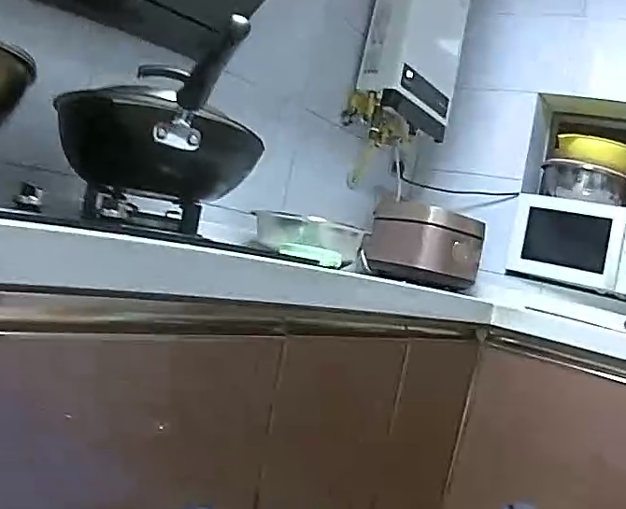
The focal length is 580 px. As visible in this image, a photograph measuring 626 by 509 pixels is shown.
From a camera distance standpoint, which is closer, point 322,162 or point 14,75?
point 14,75

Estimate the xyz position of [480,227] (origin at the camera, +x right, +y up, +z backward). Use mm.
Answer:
(448, 81, -1499)

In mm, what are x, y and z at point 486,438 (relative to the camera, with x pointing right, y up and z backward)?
(347, -363, -1063)

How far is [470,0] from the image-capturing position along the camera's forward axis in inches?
72.43

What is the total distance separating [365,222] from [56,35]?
106.3 centimetres

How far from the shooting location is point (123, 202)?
0.80 metres

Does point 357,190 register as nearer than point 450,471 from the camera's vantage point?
No

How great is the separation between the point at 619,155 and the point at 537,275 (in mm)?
448

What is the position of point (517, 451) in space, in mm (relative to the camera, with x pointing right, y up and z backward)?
(400, -378, -1019)

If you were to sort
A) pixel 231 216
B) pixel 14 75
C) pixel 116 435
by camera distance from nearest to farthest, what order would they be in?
pixel 116 435
pixel 14 75
pixel 231 216

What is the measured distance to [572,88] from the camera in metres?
1.59

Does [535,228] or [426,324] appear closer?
[426,324]

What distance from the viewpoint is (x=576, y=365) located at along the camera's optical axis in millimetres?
974

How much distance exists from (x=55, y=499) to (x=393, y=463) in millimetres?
611

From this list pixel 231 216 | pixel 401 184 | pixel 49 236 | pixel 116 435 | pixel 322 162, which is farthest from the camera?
pixel 401 184

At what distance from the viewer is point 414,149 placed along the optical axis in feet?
6.08

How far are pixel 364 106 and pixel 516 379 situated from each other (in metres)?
0.87

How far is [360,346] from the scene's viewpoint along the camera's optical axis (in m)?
0.75

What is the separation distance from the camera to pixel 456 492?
1083mm

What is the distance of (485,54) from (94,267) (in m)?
1.68

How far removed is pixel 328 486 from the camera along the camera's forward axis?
747 mm

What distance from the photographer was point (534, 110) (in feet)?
5.44

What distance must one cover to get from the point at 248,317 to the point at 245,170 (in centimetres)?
32.4
